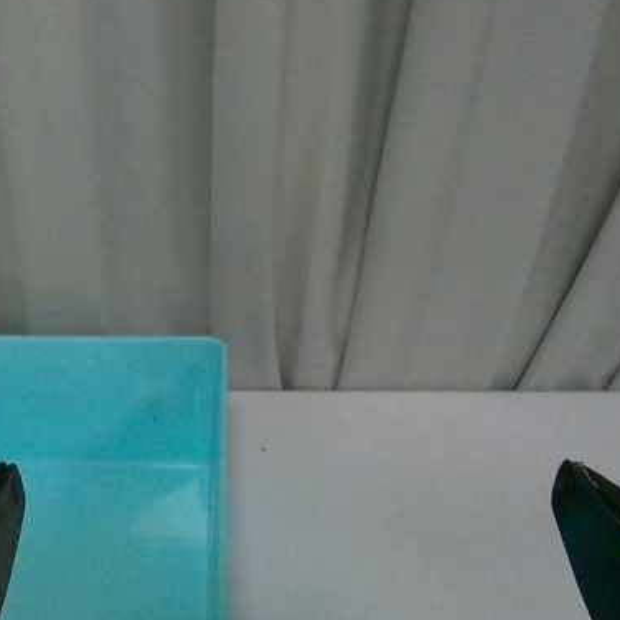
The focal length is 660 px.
What is the remaining forward travel for the fingers to reach the turquoise plastic bin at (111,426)? -> About 11.1 in along the axis.
I'm aiming for the turquoise plastic bin: left or right from here? -> Left, judging by the image.
